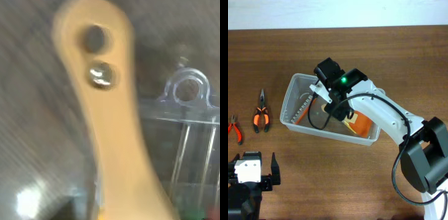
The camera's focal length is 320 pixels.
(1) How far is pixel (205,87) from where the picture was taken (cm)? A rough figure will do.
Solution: 16 cm.
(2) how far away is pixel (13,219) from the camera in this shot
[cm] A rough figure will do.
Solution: 18 cm.
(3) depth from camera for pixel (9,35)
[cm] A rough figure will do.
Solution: 15 cm.
